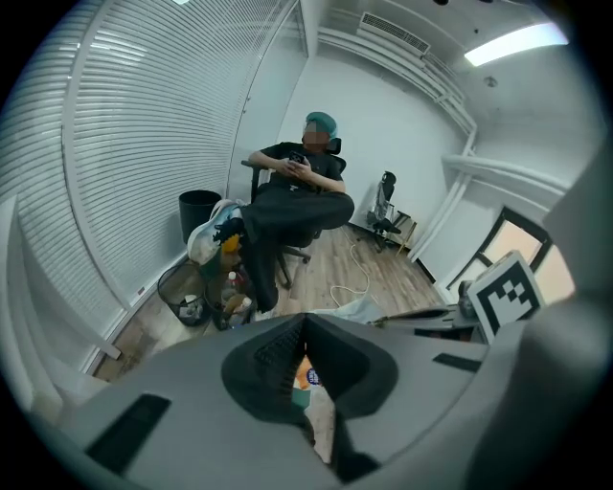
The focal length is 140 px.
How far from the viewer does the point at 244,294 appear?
652 millimetres

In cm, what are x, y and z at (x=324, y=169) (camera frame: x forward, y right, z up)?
(95.9, 13.4, 53.2)

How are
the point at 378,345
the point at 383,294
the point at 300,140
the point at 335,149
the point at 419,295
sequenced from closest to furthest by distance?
the point at 378,345 < the point at 335,149 < the point at 383,294 < the point at 419,295 < the point at 300,140

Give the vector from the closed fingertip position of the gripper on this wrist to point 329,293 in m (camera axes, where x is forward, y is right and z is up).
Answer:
(1.021, 0.191, -0.349)

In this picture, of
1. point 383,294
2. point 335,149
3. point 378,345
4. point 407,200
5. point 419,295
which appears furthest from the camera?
point 407,200

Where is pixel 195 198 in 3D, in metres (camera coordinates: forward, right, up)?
(0.675, -0.614, 0.256)

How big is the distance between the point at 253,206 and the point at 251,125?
1118 millimetres

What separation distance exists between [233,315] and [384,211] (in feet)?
7.038

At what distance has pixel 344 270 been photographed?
1.457 metres

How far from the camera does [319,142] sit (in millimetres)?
867

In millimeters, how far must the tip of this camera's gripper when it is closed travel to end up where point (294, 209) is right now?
414

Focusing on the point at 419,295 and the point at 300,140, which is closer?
the point at 419,295

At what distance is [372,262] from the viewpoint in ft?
5.917

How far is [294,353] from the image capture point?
0.087m

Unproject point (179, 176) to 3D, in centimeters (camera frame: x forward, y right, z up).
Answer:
(60.5, -69.9, 37.6)

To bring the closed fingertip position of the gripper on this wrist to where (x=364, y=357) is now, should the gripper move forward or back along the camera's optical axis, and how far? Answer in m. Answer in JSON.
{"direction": "back", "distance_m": 0.059}

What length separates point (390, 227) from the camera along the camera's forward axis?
6.726 ft

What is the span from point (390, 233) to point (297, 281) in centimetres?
229.1

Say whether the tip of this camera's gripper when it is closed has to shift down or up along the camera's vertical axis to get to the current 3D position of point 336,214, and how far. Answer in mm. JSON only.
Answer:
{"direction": "up", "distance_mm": 162}

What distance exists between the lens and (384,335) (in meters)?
0.062

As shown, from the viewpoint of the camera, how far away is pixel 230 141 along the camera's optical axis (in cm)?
89.0

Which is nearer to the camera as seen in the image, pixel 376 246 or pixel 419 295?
pixel 419 295

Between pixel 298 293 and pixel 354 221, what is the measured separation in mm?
1918

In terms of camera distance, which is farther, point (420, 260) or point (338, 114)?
point (420, 260)

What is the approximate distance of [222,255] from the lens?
105.5 cm

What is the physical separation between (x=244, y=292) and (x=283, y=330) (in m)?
0.670

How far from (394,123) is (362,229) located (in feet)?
6.110
